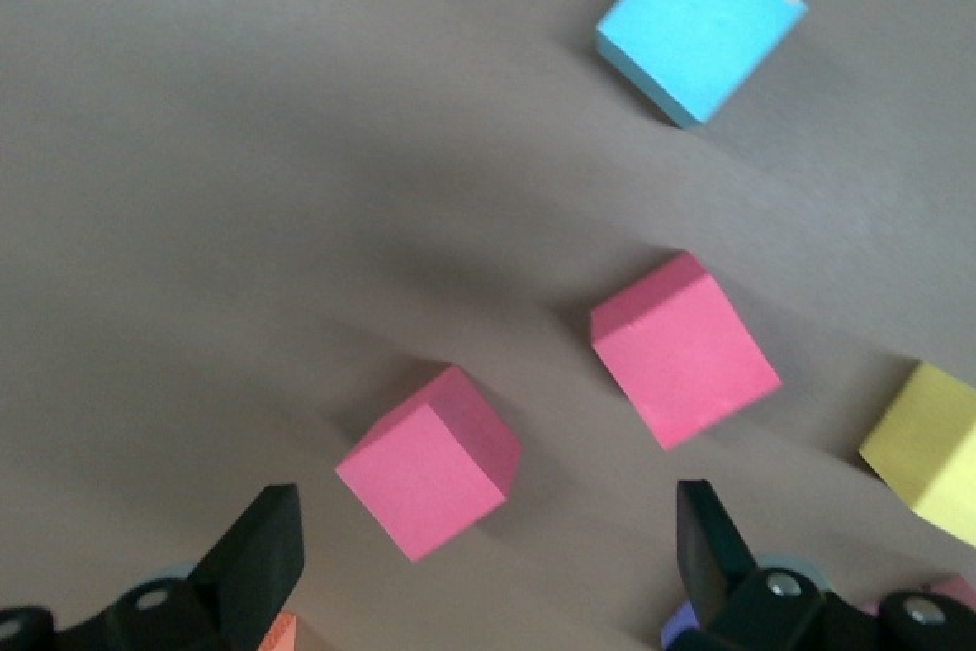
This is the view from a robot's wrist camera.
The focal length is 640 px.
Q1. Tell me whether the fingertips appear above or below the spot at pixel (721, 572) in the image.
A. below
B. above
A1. B

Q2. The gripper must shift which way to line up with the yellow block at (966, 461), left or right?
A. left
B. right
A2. B

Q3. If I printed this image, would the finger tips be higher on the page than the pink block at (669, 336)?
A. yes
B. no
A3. B

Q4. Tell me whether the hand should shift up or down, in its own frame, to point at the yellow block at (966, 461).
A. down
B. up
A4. A

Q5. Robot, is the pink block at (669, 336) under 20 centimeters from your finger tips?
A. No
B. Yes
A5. B

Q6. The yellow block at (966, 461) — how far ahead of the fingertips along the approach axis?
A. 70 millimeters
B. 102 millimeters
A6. B

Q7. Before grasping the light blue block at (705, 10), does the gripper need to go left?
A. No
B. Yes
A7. A

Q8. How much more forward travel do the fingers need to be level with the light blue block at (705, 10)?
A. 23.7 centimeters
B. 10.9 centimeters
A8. B

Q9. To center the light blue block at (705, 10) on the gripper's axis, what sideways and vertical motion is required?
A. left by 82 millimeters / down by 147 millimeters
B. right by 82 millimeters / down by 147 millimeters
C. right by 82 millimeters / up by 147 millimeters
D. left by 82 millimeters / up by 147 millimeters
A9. C

